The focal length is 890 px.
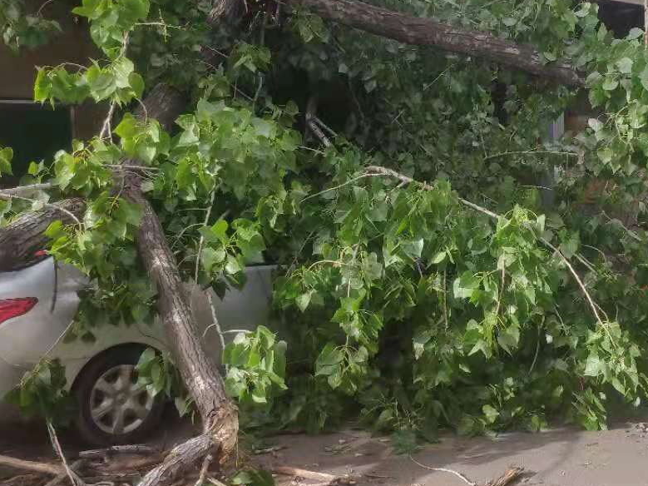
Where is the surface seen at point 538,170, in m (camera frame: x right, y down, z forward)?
(1.78, -0.60, 7.27)

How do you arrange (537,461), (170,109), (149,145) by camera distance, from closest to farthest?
(149,145)
(537,461)
(170,109)

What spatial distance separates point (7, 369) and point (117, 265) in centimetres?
100

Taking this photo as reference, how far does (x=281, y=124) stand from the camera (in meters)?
6.34

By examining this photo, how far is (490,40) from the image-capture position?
616cm

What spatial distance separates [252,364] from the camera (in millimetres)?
4273

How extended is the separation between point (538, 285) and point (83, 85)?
104 inches

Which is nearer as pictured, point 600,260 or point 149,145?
point 149,145

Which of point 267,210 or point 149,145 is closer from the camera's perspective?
point 149,145

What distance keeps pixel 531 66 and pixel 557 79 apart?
0.20 m

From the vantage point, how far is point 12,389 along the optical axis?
5441 millimetres

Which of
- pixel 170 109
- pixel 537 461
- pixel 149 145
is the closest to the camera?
pixel 149 145

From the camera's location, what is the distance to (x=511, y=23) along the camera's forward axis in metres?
6.80

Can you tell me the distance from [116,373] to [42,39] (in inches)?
95.9

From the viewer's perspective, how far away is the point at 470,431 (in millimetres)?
5847

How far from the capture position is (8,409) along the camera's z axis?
554 cm

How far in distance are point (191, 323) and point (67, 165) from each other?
1.01m

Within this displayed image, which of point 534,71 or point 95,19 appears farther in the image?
point 534,71

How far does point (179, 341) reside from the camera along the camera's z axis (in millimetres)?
4618

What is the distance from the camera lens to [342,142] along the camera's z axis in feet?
21.9

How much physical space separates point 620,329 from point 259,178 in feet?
8.01

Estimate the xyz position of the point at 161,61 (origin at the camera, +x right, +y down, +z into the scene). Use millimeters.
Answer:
(-1089, -1226, 6117)

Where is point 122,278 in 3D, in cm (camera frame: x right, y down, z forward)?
(-112, 19, 517)
